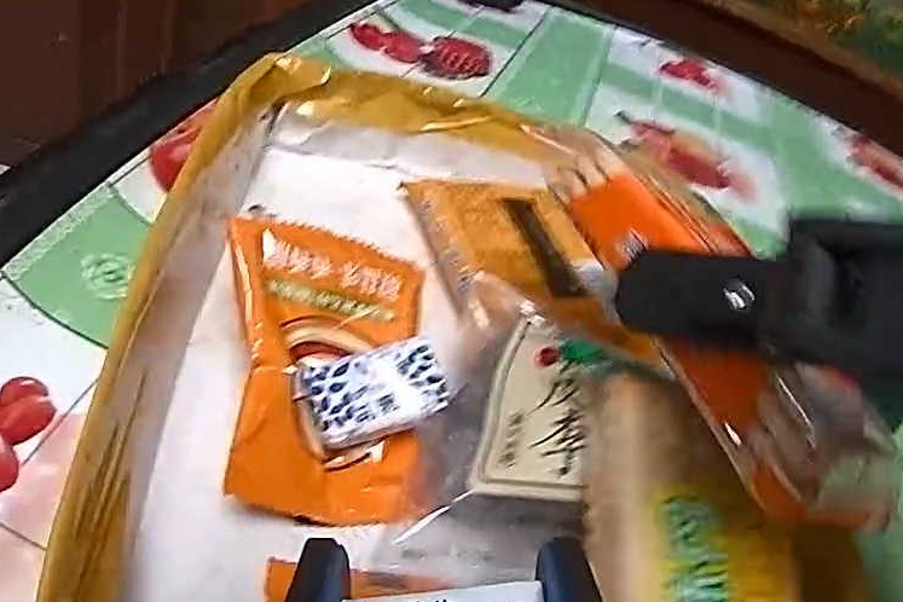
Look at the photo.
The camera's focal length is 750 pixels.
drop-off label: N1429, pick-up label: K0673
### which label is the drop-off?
The drop-off label is N1429.

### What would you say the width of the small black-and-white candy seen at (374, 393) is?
Approximately 22 mm.

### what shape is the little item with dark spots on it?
roughly rectangular

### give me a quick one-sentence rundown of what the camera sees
A shallow white box with yellow-taped edges holds several wrapped snack-like packets on a fruit-patterned tablecloth, with black gripper parts in view.

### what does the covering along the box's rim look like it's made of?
shiny plastic packing tape

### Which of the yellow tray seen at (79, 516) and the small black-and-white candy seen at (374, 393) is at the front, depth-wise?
The yellow tray.

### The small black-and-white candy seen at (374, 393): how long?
Approximately 38 mm.

